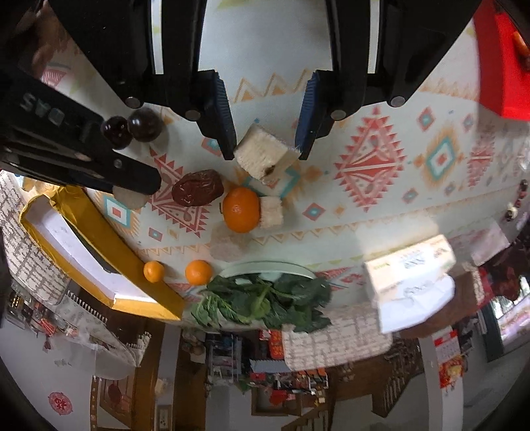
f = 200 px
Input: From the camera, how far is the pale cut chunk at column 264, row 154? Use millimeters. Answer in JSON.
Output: {"value_mm": 103}
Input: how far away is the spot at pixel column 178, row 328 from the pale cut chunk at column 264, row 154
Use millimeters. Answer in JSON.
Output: {"value_mm": 3174}
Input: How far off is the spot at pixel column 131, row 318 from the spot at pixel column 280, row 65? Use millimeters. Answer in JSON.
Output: {"value_mm": 1787}
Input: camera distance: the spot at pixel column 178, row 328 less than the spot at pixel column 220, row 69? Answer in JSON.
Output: {"value": false}
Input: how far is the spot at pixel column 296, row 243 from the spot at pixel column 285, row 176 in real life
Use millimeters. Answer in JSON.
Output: {"value_mm": 92}
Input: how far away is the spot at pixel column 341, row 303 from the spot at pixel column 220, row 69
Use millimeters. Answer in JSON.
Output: {"value_mm": 431}
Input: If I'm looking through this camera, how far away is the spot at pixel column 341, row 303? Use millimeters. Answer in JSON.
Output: {"value_mm": 367}
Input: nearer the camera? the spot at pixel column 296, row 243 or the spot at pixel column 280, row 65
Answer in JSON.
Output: {"value": "spot at pixel column 280, row 65"}
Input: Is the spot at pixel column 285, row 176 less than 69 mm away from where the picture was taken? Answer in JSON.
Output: {"value": false}
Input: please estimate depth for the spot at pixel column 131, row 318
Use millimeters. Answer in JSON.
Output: {"value_mm": 1172}
